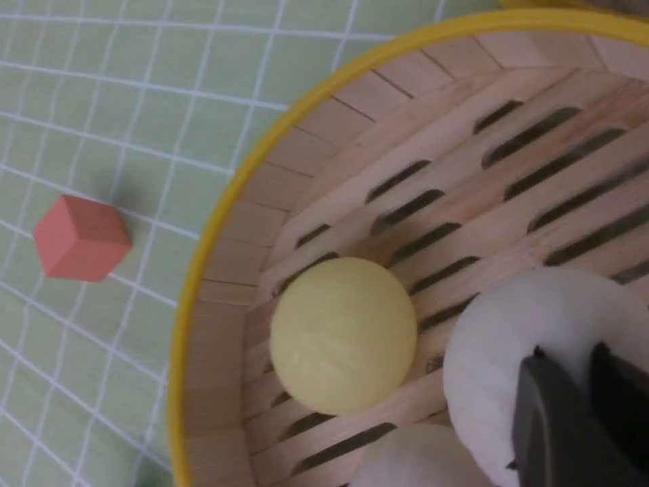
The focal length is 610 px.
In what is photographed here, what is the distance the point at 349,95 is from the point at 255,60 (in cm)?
11.1

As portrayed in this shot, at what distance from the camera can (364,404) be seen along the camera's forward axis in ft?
0.639

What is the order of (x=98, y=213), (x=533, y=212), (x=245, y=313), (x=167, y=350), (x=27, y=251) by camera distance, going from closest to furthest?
(x=533, y=212)
(x=245, y=313)
(x=167, y=350)
(x=98, y=213)
(x=27, y=251)

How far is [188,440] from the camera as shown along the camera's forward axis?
0.223 meters

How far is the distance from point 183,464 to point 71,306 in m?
0.196

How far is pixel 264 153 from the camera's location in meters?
0.223

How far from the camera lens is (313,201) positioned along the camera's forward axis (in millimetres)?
246

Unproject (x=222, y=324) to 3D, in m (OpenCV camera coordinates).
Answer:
(-0.041, 0.032, 0.245)

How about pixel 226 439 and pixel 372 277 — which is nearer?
pixel 372 277

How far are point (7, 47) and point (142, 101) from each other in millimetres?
193

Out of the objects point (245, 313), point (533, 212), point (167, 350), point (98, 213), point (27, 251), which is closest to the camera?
point (533, 212)

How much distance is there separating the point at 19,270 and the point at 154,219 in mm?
143

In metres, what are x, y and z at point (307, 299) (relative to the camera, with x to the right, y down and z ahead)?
(-0.005, 0.018, 0.197)

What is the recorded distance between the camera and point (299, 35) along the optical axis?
294mm

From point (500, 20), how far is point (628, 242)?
75 millimetres

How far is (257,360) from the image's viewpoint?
0.251 m

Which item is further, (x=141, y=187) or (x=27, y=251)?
(x=27, y=251)

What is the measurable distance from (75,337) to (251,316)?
0.168 metres

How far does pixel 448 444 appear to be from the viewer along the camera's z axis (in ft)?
0.623

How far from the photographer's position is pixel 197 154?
0.327 m

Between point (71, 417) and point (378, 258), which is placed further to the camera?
point (71, 417)

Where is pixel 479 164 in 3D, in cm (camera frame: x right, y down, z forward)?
(5.3, -2.7, 21.2)

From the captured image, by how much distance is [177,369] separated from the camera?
22.7 cm
